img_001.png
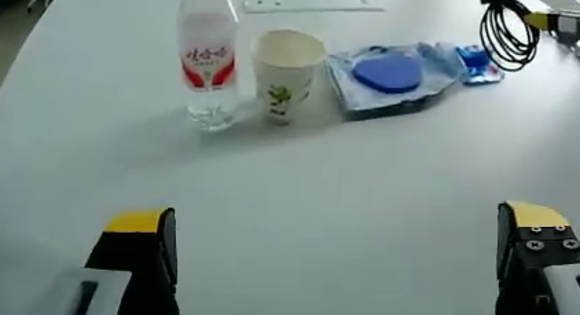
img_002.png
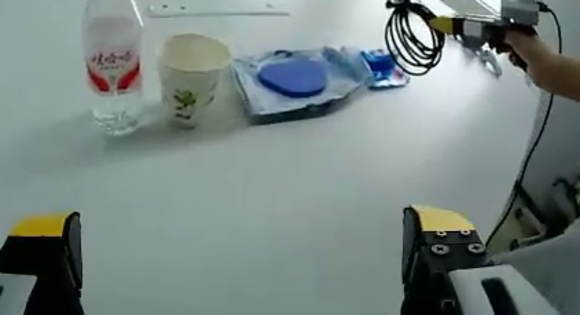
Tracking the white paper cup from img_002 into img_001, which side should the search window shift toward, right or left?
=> Right.
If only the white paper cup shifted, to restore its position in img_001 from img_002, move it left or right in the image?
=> Right.
